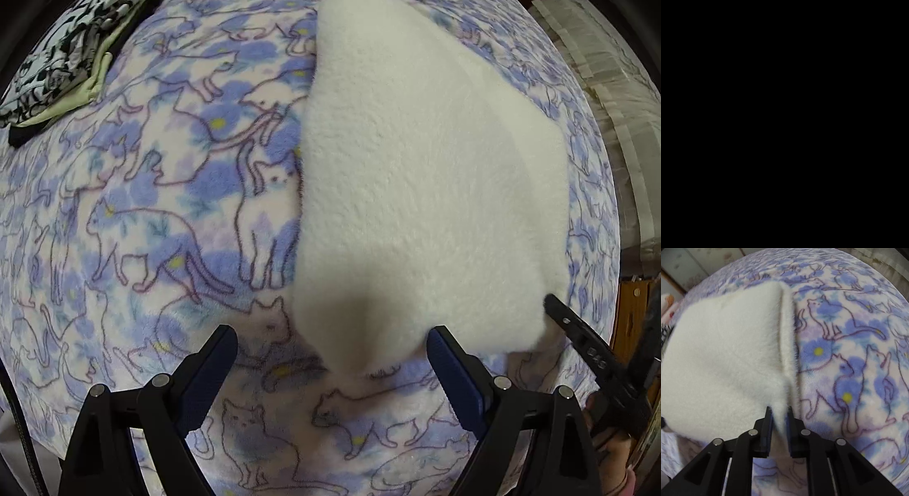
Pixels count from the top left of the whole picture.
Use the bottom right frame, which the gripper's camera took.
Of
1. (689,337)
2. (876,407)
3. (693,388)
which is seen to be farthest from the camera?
(689,337)

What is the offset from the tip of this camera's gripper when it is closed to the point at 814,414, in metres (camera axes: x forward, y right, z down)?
(0.002, 0.040, 0.005)

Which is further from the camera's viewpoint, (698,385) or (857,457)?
(698,385)

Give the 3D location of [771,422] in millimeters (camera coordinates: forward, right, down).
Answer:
(96, -11, 44)

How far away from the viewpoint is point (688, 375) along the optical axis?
13.4 cm

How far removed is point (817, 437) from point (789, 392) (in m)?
0.065

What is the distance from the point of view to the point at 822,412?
12.7 centimetres

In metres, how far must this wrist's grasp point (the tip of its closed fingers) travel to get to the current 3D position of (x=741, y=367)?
0.069

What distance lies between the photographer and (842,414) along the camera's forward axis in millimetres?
119

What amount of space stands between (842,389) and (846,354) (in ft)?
0.151

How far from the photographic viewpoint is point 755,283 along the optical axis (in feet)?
0.868

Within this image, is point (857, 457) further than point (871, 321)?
No

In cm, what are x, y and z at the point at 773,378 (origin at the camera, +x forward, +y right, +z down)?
(12.6, -1.2, 0.7)

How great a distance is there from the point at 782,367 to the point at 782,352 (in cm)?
2.1

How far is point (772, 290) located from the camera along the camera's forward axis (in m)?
0.165

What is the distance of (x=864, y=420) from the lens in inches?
4.25

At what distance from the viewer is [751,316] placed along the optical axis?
15.5 cm

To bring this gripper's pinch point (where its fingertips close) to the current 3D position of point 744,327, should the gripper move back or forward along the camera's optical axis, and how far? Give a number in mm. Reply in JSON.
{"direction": "forward", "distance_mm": 26}

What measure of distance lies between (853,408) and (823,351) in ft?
0.270

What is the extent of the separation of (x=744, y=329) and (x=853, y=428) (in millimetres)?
193

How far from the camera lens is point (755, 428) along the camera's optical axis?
0.267ft

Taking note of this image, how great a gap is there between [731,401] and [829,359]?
0.131 meters

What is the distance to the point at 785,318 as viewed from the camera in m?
0.156

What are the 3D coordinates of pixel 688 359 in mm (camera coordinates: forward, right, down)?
(144, -159, -24)

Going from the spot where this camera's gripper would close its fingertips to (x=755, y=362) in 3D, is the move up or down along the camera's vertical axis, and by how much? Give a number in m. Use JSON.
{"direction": "up", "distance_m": 0.056}

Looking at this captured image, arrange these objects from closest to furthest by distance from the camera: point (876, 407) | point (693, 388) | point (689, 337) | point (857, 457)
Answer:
point (857, 457)
point (876, 407)
point (693, 388)
point (689, 337)

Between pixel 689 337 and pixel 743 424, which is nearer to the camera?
pixel 743 424
